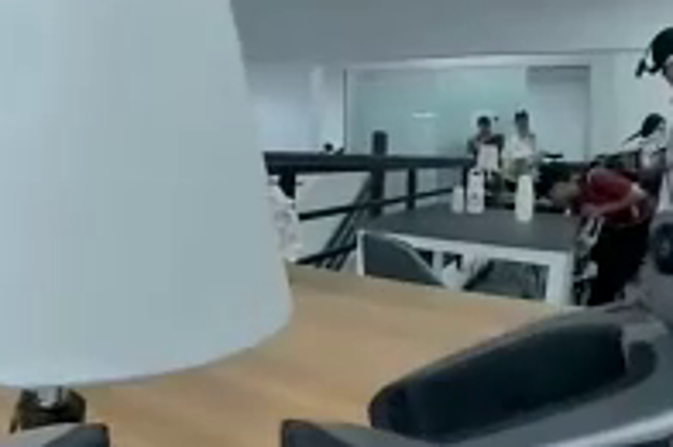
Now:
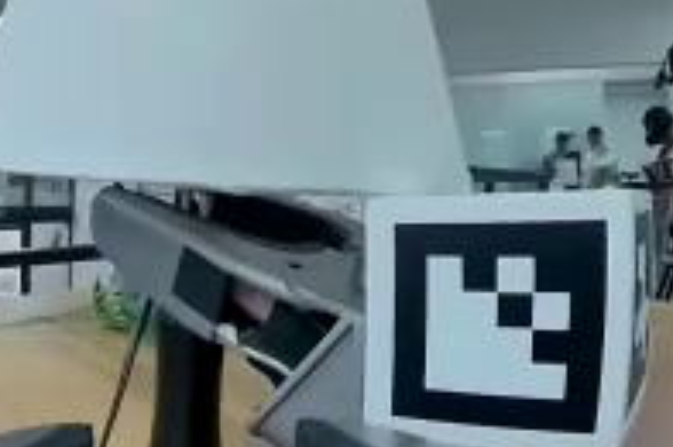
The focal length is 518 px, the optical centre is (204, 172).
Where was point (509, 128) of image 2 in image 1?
[437, 111]
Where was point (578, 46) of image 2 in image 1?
[503, 33]
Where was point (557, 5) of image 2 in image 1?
out of view
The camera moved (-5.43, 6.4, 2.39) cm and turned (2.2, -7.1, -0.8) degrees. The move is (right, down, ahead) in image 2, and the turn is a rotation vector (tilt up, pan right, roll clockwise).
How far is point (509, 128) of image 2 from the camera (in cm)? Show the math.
Match in image 1: (437, 111)
Lens distortion: too large to triangulate
Depth ≈ 553.7 cm
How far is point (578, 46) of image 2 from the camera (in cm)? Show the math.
Match in image 1: (503, 33)
Lens distortion: too large to triangulate
Depth ≈ 502.9 cm
